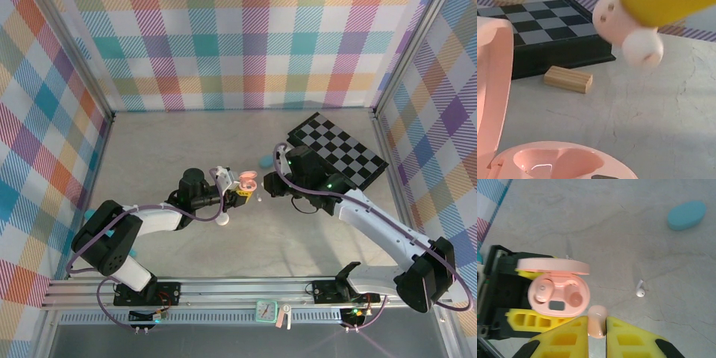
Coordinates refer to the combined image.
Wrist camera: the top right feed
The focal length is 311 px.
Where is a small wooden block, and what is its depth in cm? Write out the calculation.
Pixel: (568, 79)
Endpoints: (545, 73), (591, 85)
Apparent size = sqrt((591 - 545)**2 + (85 - 73)**2) = 48 px
Actual size ~ 6.5 cm
Depth = focal length * actual size / apparent size = 311 * 6.5 / 48 = 42.1 cm
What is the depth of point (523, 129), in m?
0.351
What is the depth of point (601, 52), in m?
0.471
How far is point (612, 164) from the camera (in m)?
0.085
